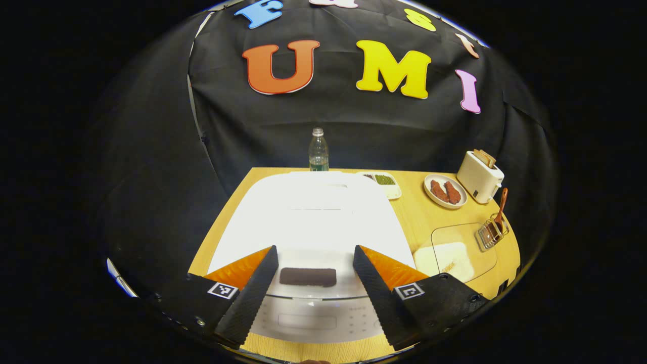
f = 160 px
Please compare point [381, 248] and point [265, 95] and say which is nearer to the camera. point [381, 248]
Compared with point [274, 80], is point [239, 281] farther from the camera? no
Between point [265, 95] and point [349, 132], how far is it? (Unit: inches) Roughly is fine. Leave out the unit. 15
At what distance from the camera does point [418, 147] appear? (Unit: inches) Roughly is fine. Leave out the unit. 26
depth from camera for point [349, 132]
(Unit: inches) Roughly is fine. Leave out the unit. 25
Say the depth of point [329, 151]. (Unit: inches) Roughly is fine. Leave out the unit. 26
